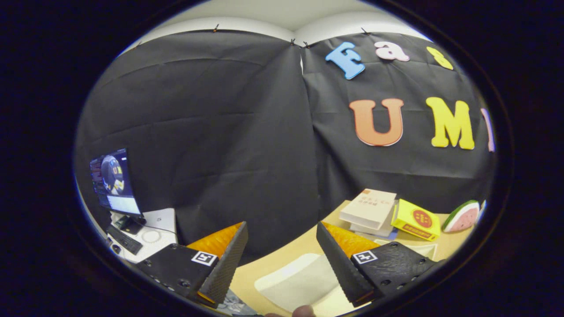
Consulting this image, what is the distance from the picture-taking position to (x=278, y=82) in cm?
75.7

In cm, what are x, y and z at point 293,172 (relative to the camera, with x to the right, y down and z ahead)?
(4.3, 8.2, 87.0)

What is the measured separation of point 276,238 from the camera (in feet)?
2.802

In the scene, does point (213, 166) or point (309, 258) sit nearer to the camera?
point (309, 258)

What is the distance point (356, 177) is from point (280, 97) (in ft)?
2.368

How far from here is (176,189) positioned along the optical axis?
21.93 inches

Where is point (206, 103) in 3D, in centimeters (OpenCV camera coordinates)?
(-39.6, -32.7, 57.2)

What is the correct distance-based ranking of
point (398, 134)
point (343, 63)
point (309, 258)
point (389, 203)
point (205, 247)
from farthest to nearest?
point (343, 63), point (398, 134), point (389, 203), point (309, 258), point (205, 247)

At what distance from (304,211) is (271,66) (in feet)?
3.804

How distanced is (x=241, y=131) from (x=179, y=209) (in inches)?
24.14

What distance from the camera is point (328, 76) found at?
2.620ft

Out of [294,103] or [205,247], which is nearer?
[205,247]

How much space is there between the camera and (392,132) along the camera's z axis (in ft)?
1.989

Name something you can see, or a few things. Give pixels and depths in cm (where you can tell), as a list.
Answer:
- monitor [112,182]
- watermelon slice toy [462,215]
- yellow box [416,220]
- counter [282,257]: 37.8 cm

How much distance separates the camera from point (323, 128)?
90.2 centimetres

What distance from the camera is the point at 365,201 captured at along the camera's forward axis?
510 millimetres

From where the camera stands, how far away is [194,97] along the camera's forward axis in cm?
52.7

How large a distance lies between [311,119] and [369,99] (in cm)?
41.8
